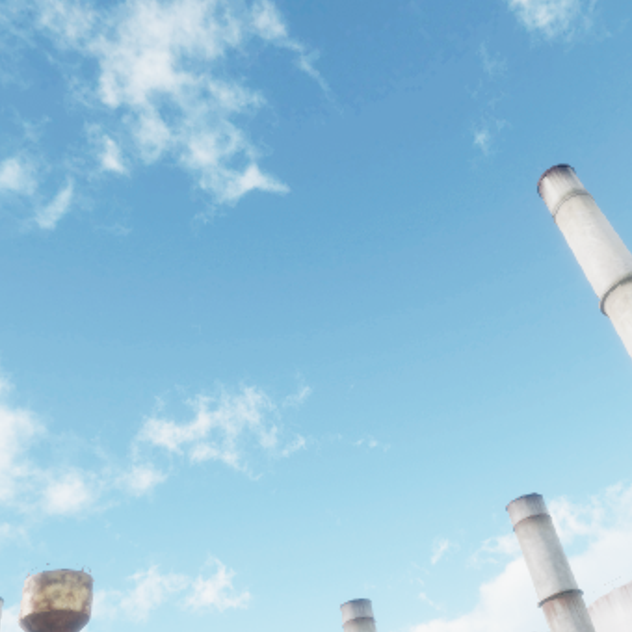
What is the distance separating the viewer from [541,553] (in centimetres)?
7027

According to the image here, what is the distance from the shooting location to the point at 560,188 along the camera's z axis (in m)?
29.0

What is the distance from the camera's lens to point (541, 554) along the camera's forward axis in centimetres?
7011

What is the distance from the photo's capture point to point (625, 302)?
23311 millimetres

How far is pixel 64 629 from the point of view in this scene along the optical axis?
69.7 meters

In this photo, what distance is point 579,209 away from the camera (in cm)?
2756

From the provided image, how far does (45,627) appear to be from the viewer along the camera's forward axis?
6918 cm

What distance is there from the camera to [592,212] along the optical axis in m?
27.1

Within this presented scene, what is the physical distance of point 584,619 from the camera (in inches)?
2505
